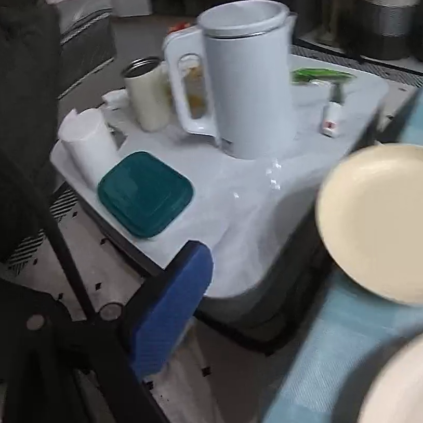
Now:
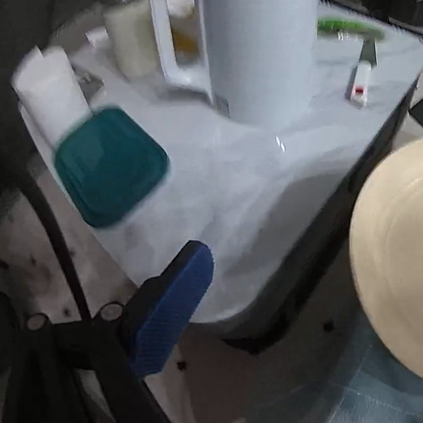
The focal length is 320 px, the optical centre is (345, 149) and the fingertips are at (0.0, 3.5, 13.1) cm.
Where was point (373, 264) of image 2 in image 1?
[337, 238]
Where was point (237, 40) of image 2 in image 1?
[235, 97]
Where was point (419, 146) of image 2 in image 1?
[362, 156]
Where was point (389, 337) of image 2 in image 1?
[354, 273]
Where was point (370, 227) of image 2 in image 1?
[330, 214]
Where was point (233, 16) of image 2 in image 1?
[231, 80]
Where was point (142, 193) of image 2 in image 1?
[176, 210]
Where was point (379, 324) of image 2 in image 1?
[345, 268]
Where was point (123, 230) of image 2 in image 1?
[162, 240]
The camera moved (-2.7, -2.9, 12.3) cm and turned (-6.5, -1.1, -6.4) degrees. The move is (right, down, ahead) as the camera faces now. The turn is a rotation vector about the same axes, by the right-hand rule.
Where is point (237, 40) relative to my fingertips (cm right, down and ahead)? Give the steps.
Match in image 1: (235, 97)
Lens distortion: too large to triangulate
Estimated depth ~ 30.3 cm
Right of the camera ~ -11.2 cm
Down from the camera ~ -11.2 cm
From the fingertips = (right, down, depth) - fingertips = (-11.2, -11.2, 30.3) - (0.0, 3.5, 13.1) = (-11.2, -14.7, 17.2) cm
Between the fingers? no
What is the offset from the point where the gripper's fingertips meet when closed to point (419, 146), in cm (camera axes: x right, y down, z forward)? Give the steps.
Match in image 1: (362, 156)
Lens distortion: small
Without the rotation = (362, 156) rotated by (6.5, 1.1, 6.4) degrees = (369, 122)
Disparity in x = 369 - 419 = -50 px
Pixels from centre = 369 - 345 = 24 px
Depth = (focal length * move right - pixels from centre * move ahead) / disparity = (320 * (-2.7) - 24 * 12.3) / (-50) = (-864 - 295.2) / (-50) = -1159.2 / (-50) = 23.2 cm
Right of the camera = (x - centre x) * depth / focal length = (419 - 345) * 23.2 / 320 = 5.4 cm
Down from the camera = (y - centre y) * depth / focal length = (146 - 149) * 23.2 / 320 = -0.2 cm
From the fingertips = (right, down, depth) - fingertips = (5.4, -0.2, 23.2) - (0.0, 3.5, 13.1) = (5.4, -3.7, 10.1) cm
Between the fingers? no
